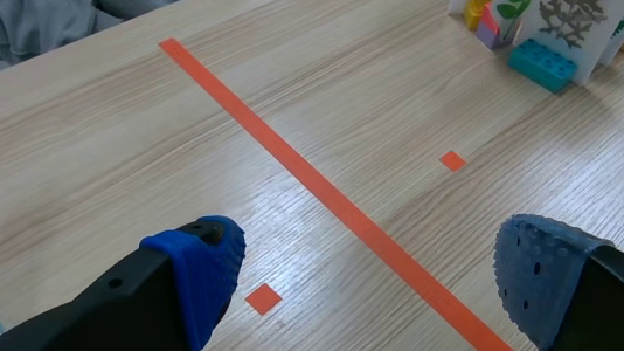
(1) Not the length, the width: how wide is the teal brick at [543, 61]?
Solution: 39 millimeters
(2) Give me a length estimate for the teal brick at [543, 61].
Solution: 69 millimeters
